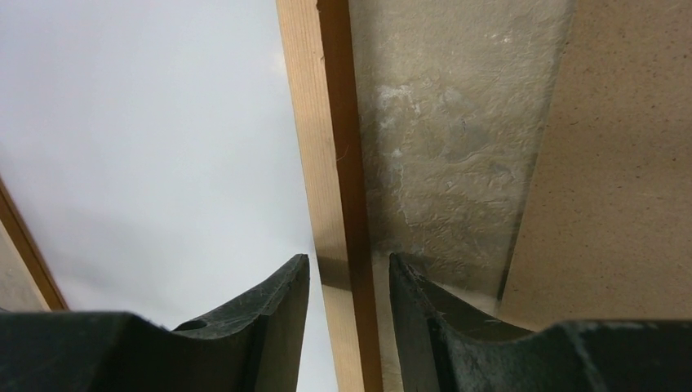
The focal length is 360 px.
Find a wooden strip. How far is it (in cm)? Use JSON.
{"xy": [316, 24], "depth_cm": 11.2}
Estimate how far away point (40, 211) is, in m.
0.29
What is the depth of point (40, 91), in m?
0.22
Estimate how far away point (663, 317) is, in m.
0.11
